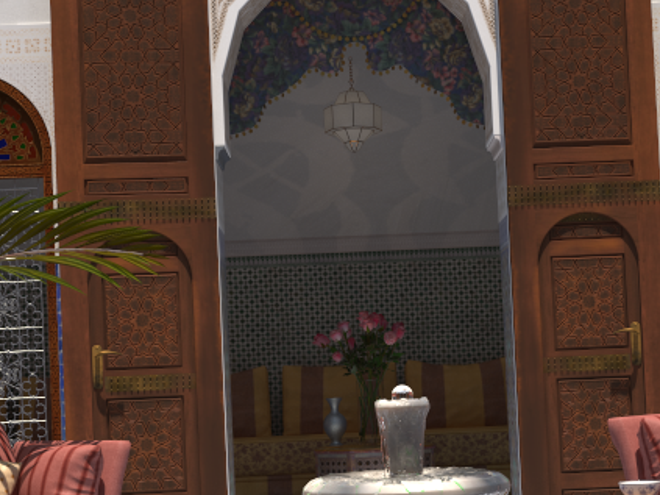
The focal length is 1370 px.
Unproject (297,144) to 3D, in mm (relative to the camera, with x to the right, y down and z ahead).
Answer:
(-174, -555, 7509)

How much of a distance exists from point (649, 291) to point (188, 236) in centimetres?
172

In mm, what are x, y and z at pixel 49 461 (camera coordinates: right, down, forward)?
(-834, 638, 4074)

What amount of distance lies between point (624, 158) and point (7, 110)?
7.61 feet

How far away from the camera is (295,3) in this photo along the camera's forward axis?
18.0 feet

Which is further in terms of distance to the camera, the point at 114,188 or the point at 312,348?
the point at 312,348

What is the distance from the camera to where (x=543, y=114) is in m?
5.11

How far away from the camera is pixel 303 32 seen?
5512 millimetres

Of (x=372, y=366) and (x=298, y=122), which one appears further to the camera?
(x=298, y=122)

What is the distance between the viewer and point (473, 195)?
7.47m

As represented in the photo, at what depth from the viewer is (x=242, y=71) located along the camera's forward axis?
5489mm

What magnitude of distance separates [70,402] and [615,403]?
6.55 ft

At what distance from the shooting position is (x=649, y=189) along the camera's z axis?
16.6 feet

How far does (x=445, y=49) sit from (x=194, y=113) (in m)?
1.07

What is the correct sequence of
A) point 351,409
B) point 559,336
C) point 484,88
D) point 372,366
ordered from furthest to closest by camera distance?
point 351,409 > point 372,366 > point 484,88 > point 559,336

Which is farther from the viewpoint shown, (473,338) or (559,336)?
(473,338)

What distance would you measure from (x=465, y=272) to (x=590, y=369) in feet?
8.02

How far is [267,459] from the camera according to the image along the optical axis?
665cm

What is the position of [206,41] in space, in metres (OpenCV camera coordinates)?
(-0.45, -0.76, 5.15)

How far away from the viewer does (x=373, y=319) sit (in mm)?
5996

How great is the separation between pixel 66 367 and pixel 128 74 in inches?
43.3

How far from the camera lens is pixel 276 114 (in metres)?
7.53

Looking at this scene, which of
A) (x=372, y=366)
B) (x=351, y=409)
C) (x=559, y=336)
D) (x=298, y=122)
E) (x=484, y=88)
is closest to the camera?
(x=559, y=336)
